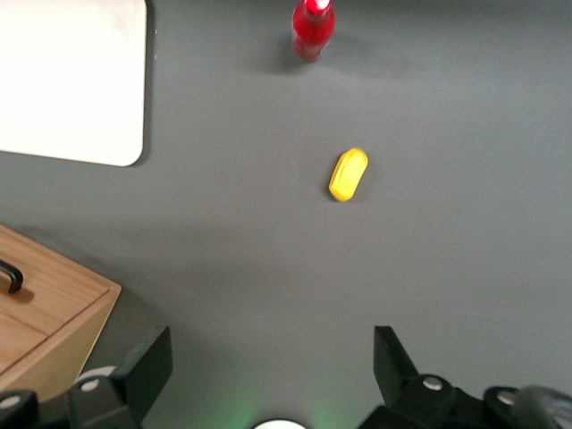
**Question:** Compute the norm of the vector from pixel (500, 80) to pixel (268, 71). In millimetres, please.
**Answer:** around 356 millimeters

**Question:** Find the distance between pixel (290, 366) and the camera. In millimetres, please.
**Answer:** around 642 millimeters

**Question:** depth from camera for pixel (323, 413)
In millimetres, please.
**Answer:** around 666 millimeters

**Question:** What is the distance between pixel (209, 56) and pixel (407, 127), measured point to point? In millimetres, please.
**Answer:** around 324 millimeters

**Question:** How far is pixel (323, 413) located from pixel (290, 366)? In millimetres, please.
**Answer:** around 124 millimeters

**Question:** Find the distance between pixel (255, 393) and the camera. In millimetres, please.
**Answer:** around 656 millimeters

